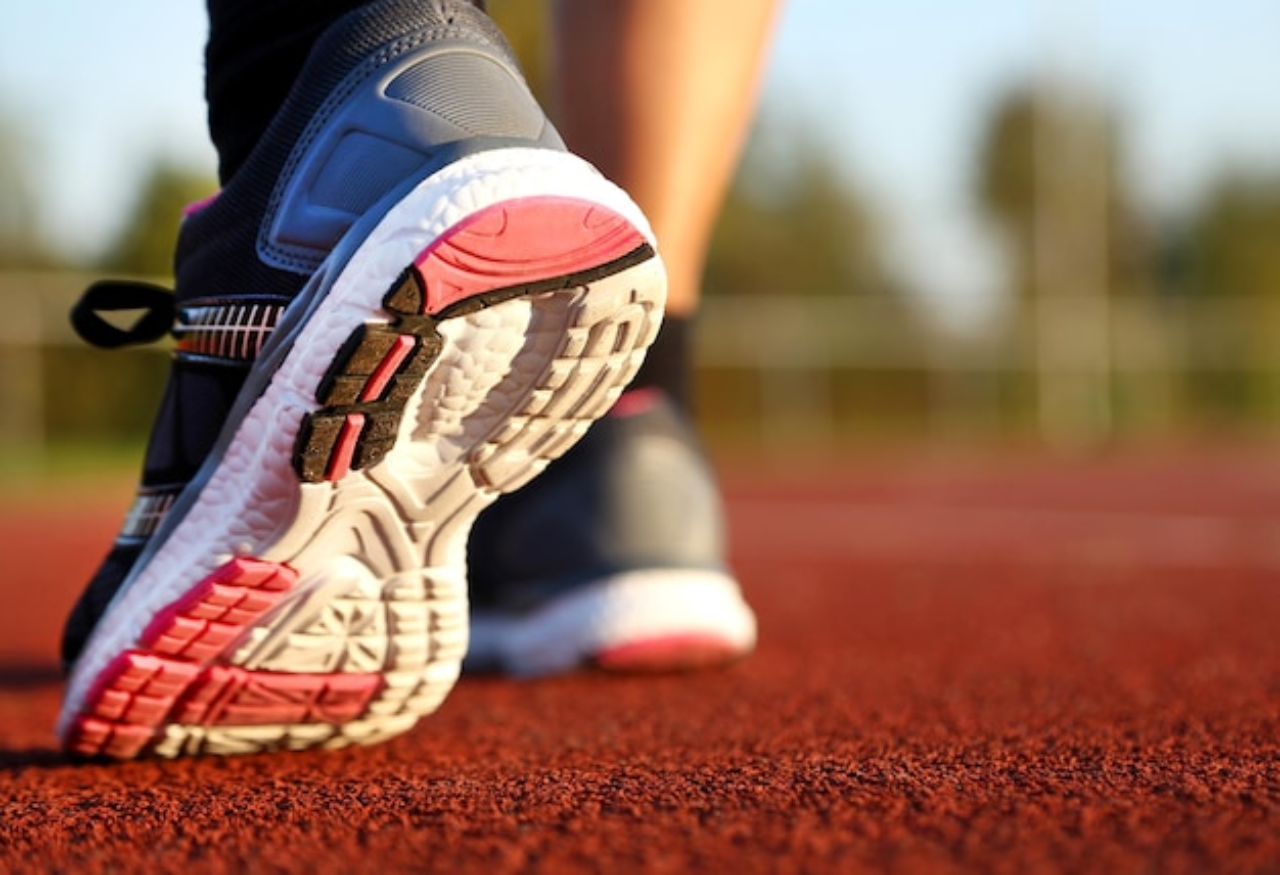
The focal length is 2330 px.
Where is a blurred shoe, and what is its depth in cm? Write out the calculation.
Location: (610, 557)
Edges: (467, 669), (710, 471)
Span in pixels = sqrt((710 - 467)**2 + (669 - 471)**2) = 313 px
Physical span ~ 11.5 cm
Distance = focal length * physical span / span in pixels = 2330 * 11.5 / 313 = 85.6 cm
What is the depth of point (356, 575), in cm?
63.6
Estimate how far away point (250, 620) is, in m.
0.633
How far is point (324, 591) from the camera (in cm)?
63.4
